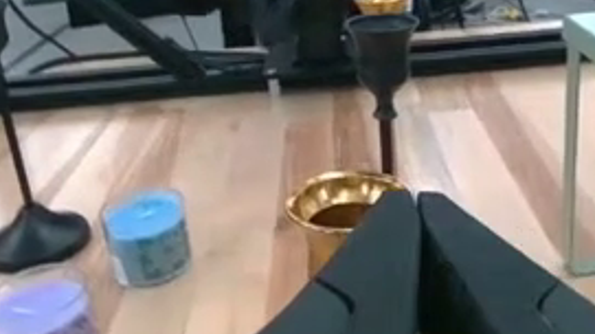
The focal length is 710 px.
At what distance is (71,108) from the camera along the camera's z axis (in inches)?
29.82

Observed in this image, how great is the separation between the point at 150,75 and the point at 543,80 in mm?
412

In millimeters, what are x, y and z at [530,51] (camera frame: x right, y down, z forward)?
(250, -123, 743)

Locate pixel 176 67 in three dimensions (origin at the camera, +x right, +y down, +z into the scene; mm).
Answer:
(-124, -105, 745)

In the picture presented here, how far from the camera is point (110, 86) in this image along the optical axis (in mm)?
758

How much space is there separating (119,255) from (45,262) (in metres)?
0.068

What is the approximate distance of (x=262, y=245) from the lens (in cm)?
47.6

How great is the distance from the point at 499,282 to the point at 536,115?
586mm

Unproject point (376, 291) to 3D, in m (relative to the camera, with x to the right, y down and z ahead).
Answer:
(0.008, 0.012, 0.074)

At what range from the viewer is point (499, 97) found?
0.666 meters

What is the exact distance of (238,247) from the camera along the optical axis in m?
0.476

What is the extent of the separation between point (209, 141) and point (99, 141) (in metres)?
0.105

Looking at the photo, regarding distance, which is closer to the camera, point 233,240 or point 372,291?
point 372,291

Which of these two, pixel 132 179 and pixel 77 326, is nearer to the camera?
pixel 77 326

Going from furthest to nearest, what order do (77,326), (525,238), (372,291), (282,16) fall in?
1. (282,16)
2. (525,238)
3. (77,326)
4. (372,291)

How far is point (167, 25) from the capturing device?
107.4cm

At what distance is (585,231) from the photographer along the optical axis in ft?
1.461

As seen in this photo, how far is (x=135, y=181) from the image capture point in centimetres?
58.4

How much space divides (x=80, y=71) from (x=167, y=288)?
0.441 meters

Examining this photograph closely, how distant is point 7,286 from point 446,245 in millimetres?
429

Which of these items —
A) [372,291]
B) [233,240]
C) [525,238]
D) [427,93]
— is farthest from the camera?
[427,93]

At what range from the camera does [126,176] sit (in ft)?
1.936

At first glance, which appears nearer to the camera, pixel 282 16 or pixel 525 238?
pixel 525 238
